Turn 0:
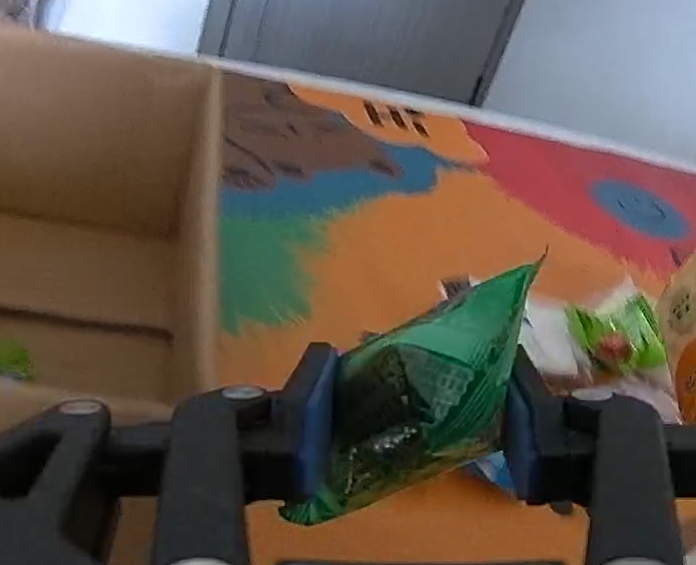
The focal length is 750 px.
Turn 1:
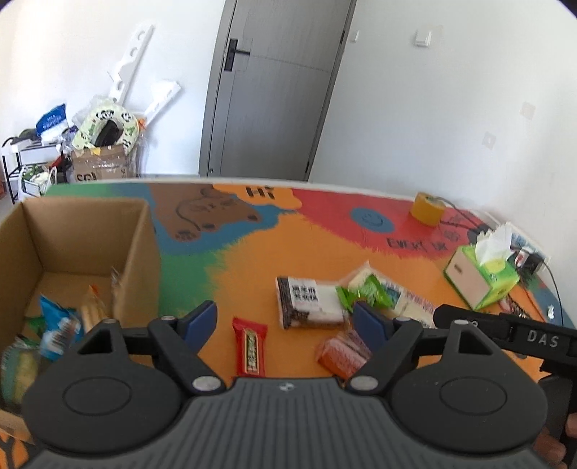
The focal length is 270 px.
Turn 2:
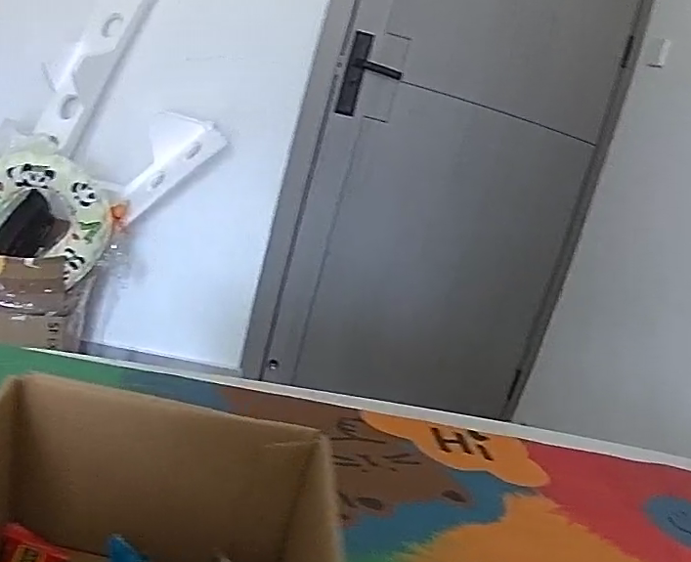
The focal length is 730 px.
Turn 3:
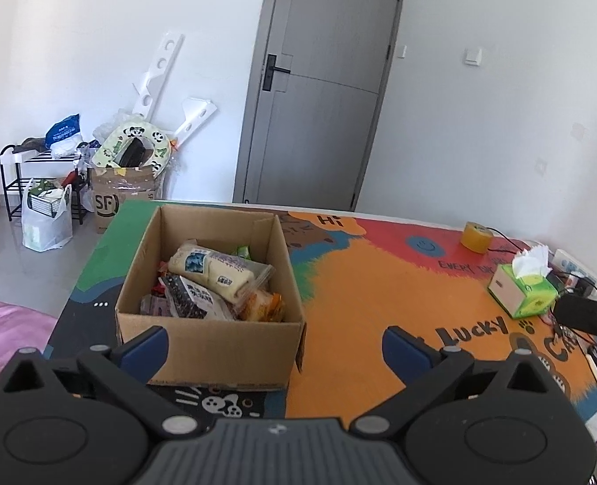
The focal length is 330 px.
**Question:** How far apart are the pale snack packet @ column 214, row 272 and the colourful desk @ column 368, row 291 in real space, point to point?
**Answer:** 253 millimetres.

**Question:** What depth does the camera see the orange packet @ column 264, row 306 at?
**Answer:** 309 millimetres.

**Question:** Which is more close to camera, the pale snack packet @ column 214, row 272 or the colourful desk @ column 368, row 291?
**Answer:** The pale snack packet.

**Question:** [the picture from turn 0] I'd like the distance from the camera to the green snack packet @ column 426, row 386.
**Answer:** 128 millimetres.

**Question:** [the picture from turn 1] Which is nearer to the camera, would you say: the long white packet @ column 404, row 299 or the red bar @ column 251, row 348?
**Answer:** The red bar.

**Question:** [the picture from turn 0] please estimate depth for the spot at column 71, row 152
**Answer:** 324 millimetres.

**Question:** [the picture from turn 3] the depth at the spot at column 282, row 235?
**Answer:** 373 millimetres.

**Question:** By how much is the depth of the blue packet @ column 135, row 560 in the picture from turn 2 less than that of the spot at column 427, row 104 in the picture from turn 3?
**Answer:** 1204 millimetres.

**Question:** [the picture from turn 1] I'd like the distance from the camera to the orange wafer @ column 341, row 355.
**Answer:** 224 millimetres.

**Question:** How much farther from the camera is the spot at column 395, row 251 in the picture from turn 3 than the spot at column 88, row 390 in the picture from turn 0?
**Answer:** 353 millimetres.

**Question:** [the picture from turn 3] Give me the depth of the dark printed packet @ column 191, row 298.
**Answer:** 269 millimetres.

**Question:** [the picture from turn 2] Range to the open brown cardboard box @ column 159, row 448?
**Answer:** 328 millimetres.

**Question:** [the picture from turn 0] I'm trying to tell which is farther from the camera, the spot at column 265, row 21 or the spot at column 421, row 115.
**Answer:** The spot at column 265, row 21.

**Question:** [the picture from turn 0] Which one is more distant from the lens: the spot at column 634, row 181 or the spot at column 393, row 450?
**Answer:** The spot at column 634, row 181.

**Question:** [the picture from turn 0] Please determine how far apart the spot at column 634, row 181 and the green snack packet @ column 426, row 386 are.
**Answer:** 571 millimetres.

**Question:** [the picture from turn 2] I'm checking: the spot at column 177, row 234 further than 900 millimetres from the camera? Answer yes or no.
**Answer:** Yes.

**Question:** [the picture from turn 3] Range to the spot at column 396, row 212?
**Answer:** 1819 millimetres.

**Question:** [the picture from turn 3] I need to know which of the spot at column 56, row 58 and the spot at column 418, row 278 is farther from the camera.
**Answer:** The spot at column 56, row 58.

